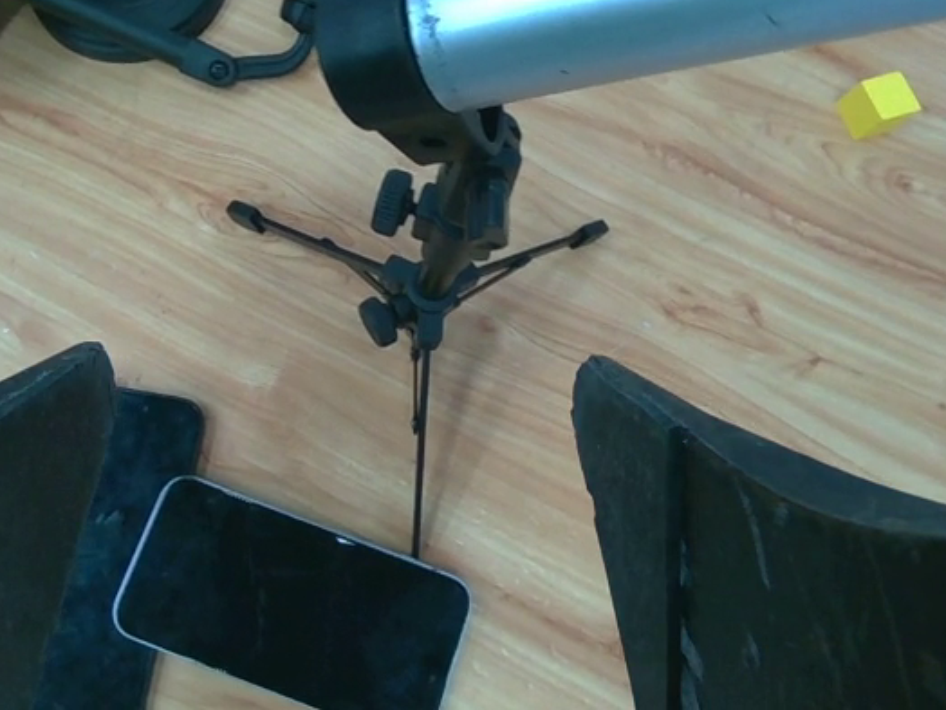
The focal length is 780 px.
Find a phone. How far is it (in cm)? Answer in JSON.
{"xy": [264, 597], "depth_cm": 33.6}
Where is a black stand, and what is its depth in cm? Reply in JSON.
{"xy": [445, 214], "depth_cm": 22.8}
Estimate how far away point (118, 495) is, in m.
0.350
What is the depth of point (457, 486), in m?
0.368
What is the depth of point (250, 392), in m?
0.377
